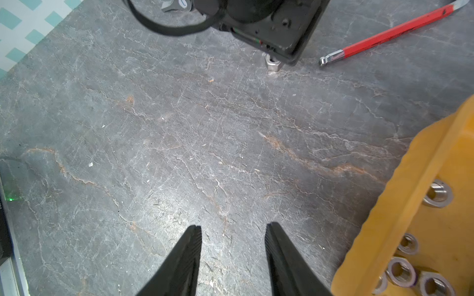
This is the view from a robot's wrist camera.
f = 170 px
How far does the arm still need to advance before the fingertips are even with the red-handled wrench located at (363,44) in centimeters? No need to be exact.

The remaining forward travel before the fingers are even with the red-handled wrench located at (363,44) is 17 centimetres.

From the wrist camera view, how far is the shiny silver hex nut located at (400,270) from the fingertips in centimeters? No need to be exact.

From the end effector fingertips to the shiny silver hex nut located at (400,270) it is 17 centimetres.

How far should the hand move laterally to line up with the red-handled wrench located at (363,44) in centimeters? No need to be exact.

For the fingers to line up with the red-handled wrench located at (363,44), the hand should shift 16 centimetres right.

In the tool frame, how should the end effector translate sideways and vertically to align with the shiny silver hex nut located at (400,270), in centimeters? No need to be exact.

To center the shiny silver hex nut located at (400,270) on the tool axis, the gripper moves 15 centimetres right and 7 centimetres down.

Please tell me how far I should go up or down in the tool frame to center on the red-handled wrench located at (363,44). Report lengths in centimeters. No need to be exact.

In the end effector frame, the vertical misalignment between the approach axis and the red-handled wrench located at (363,44) is 10 centimetres up.

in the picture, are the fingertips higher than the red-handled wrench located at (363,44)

No.

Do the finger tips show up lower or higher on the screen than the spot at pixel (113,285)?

The finger tips are higher in the camera image.

